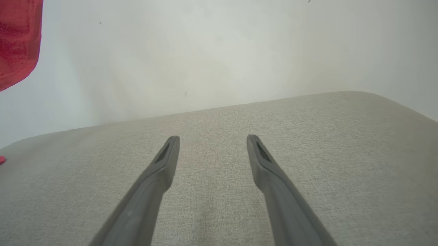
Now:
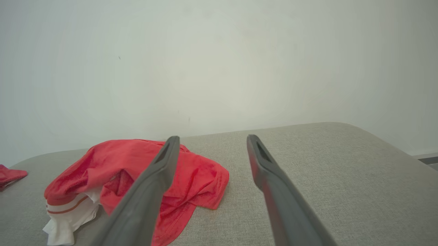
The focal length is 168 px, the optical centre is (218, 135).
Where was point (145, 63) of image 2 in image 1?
[129, 26]
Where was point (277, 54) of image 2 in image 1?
[287, 8]
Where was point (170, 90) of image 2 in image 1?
[161, 58]
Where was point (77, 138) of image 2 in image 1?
[64, 119]
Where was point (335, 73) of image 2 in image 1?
[354, 32]
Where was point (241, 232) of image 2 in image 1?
[250, 229]
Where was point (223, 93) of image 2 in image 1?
[223, 60]
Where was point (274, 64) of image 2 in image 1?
[283, 21]
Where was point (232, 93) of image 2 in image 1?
[233, 59]
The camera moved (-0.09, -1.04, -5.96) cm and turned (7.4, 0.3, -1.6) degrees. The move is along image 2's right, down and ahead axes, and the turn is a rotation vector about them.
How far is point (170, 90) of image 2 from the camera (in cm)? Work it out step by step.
Same point in image 1: (161, 58)
Lens distortion: small
Corrected for the turn = (161, 58) rotated by (-7.4, -0.3, 1.6) degrees = (165, 81)
Shift in y = 81 - 90 = -9 px, too small to triangulate
Depth by eye ≈ 58.2 cm
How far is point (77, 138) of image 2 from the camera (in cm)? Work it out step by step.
Same point in image 1: (64, 119)
Lens distortion: too large to triangulate
Depth by eye ≈ 67.4 cm
